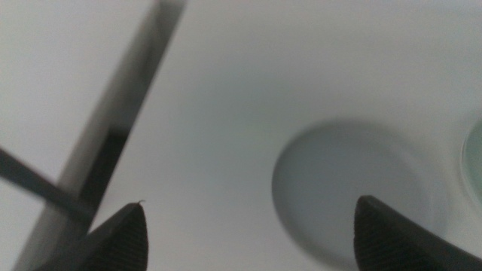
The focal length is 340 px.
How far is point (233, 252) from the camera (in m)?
0.35
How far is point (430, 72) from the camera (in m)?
0.46
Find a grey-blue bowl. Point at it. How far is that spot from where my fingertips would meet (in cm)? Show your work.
Where the fingertips would meet: pixel (255, 219), depth ≈ 11.9 cm
Grey-blue bowl: pixel (346, 187), depth ≈ 37.8 cm
Ahead = object depth - fingertip depth = 37.8 - 11.9 = 25.9 cm
Right of the fingertips ≈ 10.9 cm
Down from the fingertips ≈ 2.7 cm
Total distance = sqrt(ahead^2 + right^2 + down^2) = sqrt(25.9^2 + 10.9^2 + 2.7^2) = 28.2 cm
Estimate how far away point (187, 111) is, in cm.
42.7
